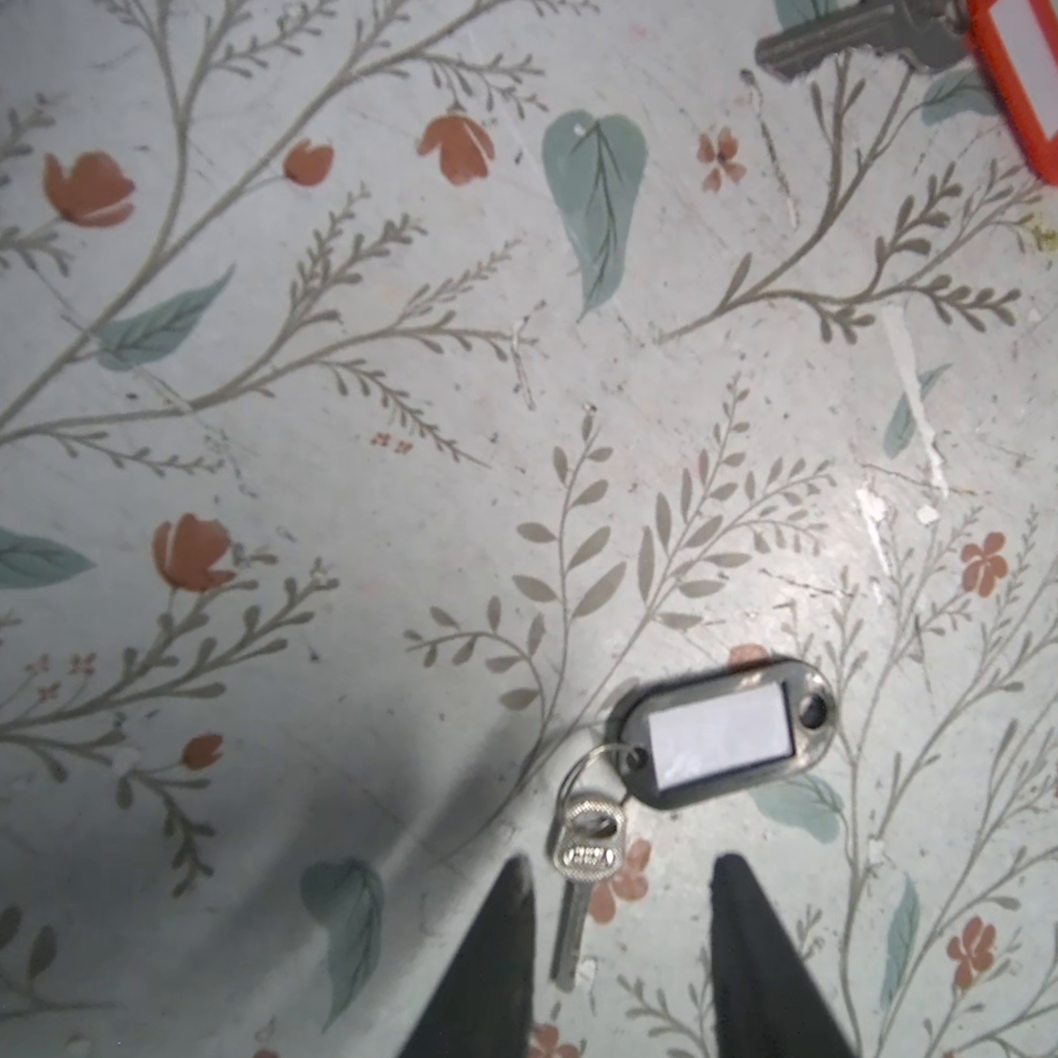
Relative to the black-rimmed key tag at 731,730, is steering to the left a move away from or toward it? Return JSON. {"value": "away from"}
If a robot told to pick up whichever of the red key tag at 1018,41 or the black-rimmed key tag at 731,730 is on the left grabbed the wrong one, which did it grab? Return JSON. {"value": "the red key tag"}
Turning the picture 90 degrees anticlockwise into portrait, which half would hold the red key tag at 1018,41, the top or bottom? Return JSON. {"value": "top"}
